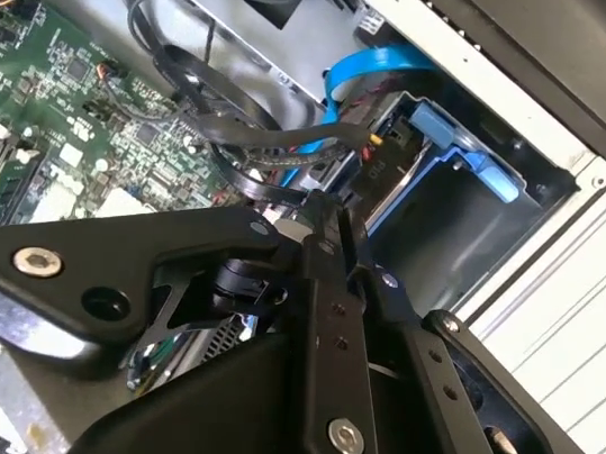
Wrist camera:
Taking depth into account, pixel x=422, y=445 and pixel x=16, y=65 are 35cm apart.
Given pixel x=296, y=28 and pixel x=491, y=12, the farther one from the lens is pixel x=296, y=28.
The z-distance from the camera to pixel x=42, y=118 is 31cm.
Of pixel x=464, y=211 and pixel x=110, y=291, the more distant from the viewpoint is pixel x=464, y=211.
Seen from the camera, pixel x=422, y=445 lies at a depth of 7cm.
